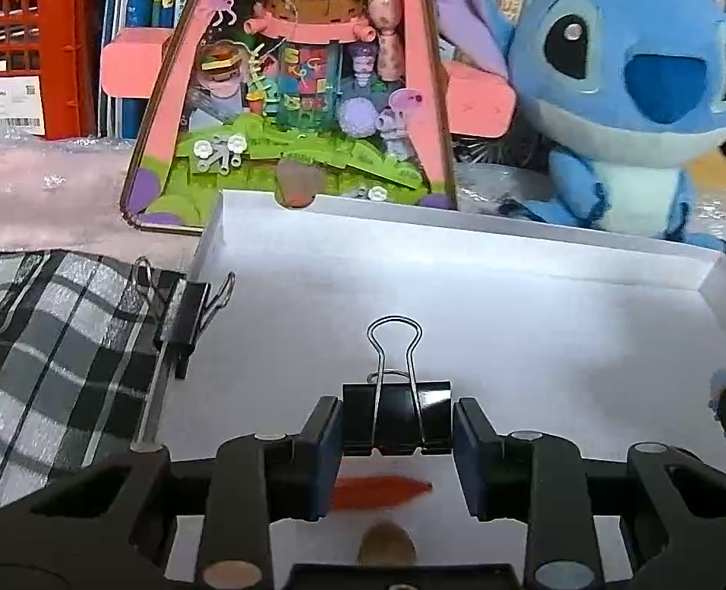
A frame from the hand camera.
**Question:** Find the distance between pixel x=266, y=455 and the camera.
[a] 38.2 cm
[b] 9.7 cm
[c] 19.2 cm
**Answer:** b

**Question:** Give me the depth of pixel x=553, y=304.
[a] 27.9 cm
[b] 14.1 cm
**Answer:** a

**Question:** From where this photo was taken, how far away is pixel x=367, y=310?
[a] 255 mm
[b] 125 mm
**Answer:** a

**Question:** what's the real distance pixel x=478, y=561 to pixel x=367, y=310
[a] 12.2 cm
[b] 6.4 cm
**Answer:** a

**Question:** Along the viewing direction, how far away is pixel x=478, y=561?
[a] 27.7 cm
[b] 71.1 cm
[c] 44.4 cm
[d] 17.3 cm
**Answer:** d

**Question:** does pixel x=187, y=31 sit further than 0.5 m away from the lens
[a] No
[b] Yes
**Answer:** a

